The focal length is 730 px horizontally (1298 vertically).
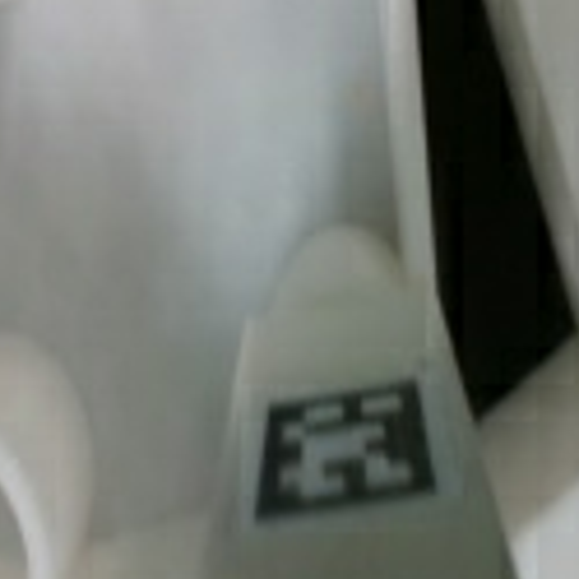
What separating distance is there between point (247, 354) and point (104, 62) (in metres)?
0.050

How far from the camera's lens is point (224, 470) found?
8.6 cm

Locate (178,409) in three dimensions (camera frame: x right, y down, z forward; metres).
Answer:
(-0.023, 0.014, 0.149)

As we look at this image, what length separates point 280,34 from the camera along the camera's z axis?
13.7 cm

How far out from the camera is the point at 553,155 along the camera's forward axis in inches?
4.61

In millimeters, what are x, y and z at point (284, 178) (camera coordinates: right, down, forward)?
(-1, -12, 141)

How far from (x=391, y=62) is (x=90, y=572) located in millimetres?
80

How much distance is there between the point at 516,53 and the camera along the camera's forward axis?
0.122 metres

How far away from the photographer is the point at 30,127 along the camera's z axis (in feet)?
0.464

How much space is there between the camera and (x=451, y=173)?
140 millimetres

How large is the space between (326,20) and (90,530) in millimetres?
75

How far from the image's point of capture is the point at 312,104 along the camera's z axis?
0.139 meters

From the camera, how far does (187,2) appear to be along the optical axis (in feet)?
0.449

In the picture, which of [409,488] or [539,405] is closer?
[409,488]

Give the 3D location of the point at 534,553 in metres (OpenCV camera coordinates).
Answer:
(0.042, 0.025, 0.123)

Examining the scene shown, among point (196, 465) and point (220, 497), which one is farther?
point (196, 465)

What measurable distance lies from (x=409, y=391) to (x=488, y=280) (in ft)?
0.187

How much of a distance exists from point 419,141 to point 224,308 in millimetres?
46

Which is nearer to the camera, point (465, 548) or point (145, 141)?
point (465, 548)

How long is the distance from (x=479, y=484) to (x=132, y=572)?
86 mm

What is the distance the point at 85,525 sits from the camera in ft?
0.487
